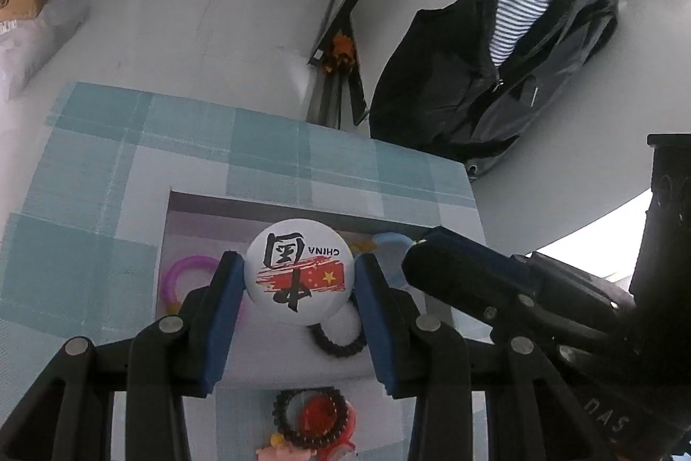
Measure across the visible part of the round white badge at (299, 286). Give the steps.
True size ≈ 4.1 cm
Edges: (299, 219), (299, 325)
Apparent size = 325 − 219 = 106 px
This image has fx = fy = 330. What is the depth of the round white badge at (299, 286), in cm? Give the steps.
Distance = focal length × true size / apparent size = 330 × 4.1 / 106 = 12.8 cm
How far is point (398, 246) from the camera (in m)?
0.222
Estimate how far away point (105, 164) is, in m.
0.207
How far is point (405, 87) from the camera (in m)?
0.457
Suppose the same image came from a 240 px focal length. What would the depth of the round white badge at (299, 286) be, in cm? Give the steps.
Distance = focal length × true size / apparent size = 240 × 4.1 / 106 = 9.3 cm
